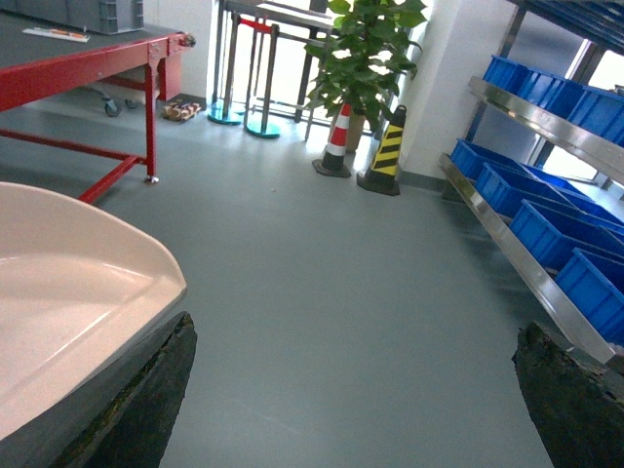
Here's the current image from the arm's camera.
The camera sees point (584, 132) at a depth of 156.0cm.
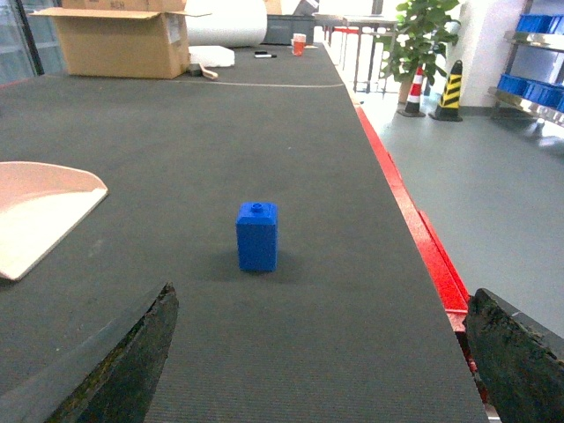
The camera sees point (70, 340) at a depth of 34.0cm.
